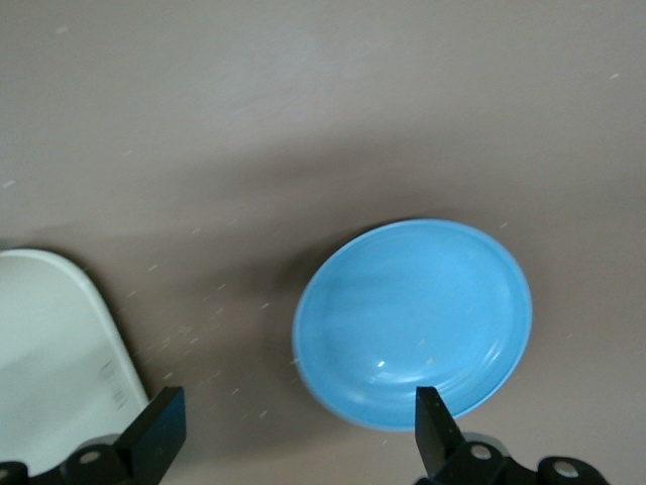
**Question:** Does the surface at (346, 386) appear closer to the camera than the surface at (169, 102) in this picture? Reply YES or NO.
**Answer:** NO.

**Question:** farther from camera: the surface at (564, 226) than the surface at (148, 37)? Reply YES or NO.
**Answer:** YES.

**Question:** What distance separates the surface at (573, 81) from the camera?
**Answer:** 292mm.

